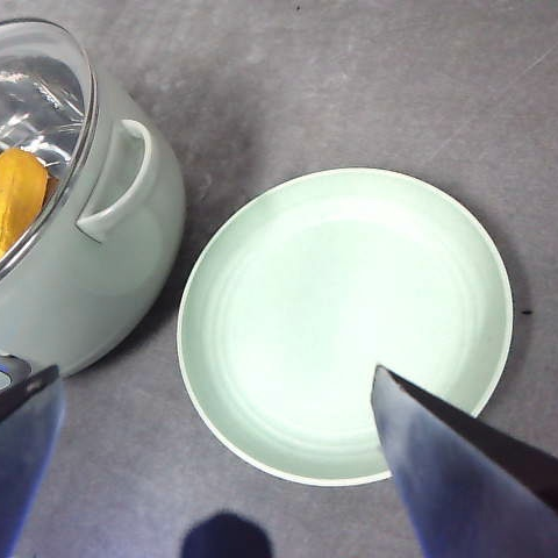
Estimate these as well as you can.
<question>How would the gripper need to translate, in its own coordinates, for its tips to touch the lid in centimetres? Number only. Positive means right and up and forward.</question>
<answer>[-16.8, +6.2, +33.6]</answer>
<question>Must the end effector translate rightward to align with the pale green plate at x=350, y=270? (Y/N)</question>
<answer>Y</answer>
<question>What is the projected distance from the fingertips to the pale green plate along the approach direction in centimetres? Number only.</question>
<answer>21.0</answer>
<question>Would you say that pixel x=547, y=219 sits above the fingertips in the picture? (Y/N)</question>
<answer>Y</answer>
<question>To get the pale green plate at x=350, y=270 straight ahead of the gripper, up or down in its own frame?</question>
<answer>down</answer>
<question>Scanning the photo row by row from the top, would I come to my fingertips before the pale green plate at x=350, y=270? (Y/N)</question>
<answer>N</answer>
